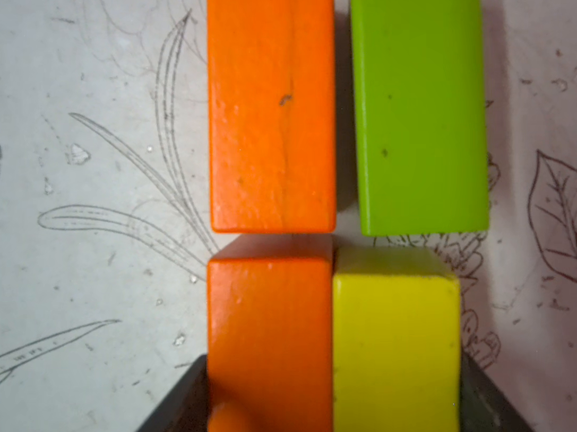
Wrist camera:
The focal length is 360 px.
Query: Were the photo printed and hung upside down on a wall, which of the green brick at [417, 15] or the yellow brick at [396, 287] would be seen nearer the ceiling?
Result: the yellow brick
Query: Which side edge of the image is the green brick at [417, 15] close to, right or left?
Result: right
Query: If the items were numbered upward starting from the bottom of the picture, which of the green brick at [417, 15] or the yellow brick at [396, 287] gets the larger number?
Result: the green brick
